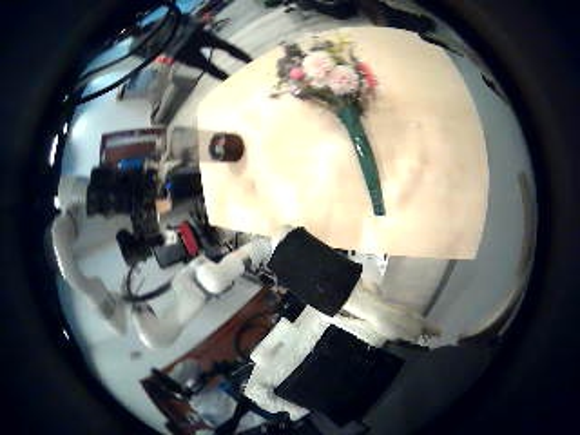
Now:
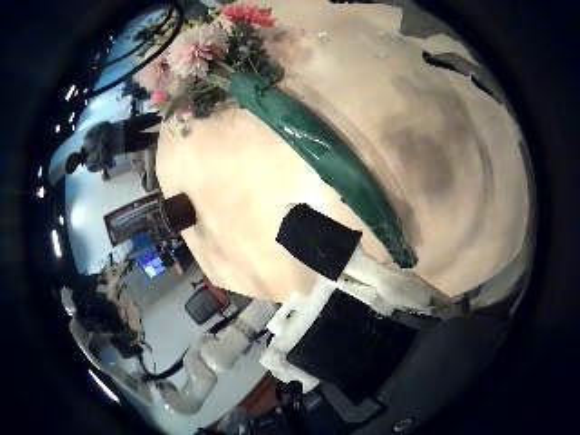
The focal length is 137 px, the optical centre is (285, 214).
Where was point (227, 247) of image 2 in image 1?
[263, 186]
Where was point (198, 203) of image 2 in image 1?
[249, 148]
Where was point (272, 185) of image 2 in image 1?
[328, 157]
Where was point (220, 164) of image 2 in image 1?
[296, 131]
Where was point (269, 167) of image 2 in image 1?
[331, 148]
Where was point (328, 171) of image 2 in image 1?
[364, 161]
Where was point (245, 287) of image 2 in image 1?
[258, 227]
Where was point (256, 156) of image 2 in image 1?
[326, 140]
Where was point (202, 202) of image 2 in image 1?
[255, 148]
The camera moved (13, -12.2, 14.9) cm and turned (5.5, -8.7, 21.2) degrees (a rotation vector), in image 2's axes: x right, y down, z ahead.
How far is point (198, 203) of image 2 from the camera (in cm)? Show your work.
Match in image 1: (249, 148)
Lens distortion: too large to triangulate
Depth by eye ≈ 35.5 cm
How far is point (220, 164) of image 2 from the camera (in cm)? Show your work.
Match in image 1: (296, 131)
Lens distortion: too large to triangulate
Depth by eye ≈ 24.0 cm
